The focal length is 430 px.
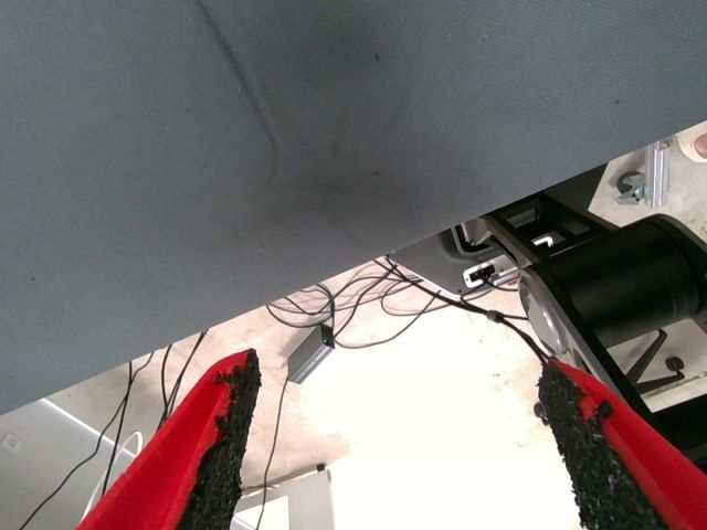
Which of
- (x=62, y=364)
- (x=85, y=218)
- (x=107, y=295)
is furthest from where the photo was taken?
(x=62, y=364)

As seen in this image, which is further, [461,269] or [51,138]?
[461,269]

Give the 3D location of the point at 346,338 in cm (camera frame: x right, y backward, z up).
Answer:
(-4.9, -145.1, -23.3)

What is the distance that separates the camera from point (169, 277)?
0.19 meters

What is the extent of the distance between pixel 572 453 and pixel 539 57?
0.15 m

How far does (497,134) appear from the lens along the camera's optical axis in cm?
18.0

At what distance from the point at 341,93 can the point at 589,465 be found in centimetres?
14.0

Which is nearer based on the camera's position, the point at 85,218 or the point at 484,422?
the point at 85,218

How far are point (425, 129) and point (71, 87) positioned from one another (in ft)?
0.42

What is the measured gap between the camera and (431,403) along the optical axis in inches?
68.09

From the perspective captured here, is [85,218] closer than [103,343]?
Yes

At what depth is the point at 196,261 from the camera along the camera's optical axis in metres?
0.19

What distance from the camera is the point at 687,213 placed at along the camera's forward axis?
1354mm

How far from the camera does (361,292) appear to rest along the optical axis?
134.8 centimetres

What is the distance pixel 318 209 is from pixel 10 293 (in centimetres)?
14.0

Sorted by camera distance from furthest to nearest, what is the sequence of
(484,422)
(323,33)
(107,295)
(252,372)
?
(484,422)
(107,295)
(323,33)
(252,372)

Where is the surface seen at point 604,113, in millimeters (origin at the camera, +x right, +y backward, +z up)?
(105, -182, 67)

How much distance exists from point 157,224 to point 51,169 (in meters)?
0.04

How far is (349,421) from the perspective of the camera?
5.634 ft

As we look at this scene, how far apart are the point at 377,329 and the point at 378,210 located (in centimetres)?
127.8

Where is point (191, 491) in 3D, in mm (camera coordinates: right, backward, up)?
(-25, -63, -33)

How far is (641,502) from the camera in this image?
0.06m

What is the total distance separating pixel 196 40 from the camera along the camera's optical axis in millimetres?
142
